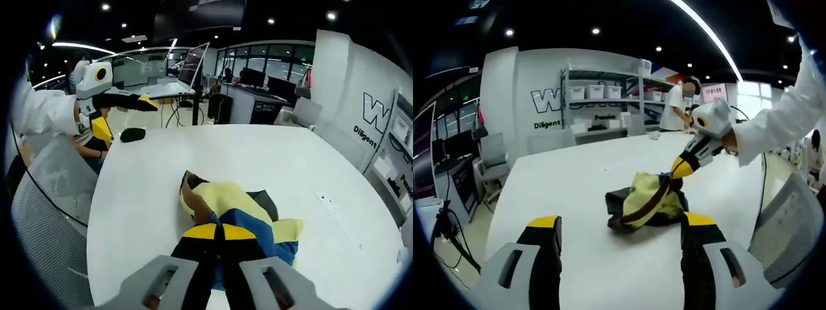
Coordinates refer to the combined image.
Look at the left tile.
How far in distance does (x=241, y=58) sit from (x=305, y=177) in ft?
18.722

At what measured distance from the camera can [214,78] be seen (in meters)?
4.717

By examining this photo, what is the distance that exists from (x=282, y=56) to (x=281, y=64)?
0.904 feet

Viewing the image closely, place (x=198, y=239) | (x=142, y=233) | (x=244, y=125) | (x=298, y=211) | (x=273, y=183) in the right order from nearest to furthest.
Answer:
(x=198, y=239) → (x=142, y=233) → (x=298, y=211) → (x=273, y=183) → (x=244, y=125)

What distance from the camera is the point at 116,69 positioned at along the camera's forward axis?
3540 millimetres

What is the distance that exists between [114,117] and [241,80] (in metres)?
3.019

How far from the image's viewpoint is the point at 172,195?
0.878ft

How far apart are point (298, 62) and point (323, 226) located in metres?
4.029

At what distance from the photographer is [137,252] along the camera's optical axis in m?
0.159

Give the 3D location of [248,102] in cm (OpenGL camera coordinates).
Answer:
(54.6, 96.6, -203.0)

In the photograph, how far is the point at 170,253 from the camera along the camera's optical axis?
173mm

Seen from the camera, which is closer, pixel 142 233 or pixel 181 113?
pixel 142 233

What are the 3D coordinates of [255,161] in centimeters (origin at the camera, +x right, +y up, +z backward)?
(12.4, 0.1, -40.4)

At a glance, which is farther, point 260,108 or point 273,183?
point 260,108

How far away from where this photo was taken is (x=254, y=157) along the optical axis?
418 mm

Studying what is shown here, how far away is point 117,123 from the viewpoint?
85.40 inches

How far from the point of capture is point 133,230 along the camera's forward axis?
18.9 cm
